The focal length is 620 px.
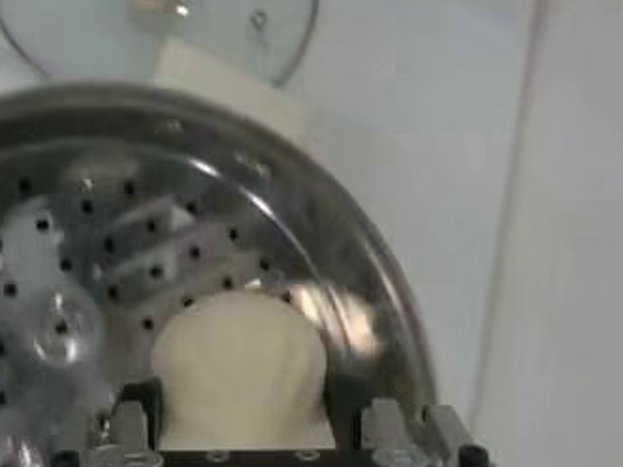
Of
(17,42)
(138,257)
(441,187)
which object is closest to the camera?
(138,257)

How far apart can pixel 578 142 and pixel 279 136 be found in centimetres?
38.6

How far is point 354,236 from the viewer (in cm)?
30.1

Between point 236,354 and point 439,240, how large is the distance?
37.7 centimetres

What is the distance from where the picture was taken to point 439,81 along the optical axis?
60.5 cm

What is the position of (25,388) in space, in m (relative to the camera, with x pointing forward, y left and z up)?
(0.284, 0.140, -0.076)

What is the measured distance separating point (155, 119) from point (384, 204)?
313 millimetres

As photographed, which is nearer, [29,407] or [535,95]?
[29,407]

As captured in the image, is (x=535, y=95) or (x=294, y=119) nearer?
(x=294, y=119)

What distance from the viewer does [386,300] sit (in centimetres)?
30.4

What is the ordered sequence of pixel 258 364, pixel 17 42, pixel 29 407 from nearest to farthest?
pixel 258 364
pixel 29 407
pixel 17 42

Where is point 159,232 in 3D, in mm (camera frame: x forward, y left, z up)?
(326, 82, 0)

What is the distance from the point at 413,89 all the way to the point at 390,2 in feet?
0.275

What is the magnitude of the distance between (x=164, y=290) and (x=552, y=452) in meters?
0.349

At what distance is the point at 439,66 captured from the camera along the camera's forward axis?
607 mm

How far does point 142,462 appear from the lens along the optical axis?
0.150 m

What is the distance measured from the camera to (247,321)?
0.236 metres

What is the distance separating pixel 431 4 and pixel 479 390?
1.179 ft

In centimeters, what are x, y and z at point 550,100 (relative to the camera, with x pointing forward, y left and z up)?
(62.8, -22.2, 12.5)

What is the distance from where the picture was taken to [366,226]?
0.299 meters

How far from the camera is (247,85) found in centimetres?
30.4

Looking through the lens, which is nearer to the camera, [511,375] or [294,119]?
[294,119]

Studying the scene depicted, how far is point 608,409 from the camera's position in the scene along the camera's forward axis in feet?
1.574
